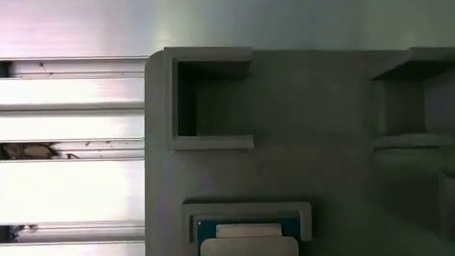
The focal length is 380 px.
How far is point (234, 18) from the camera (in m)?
0.185
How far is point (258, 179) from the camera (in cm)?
17.7
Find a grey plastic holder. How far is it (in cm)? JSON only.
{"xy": [434, 91], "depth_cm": 17.2}
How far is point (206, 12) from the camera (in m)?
0.185
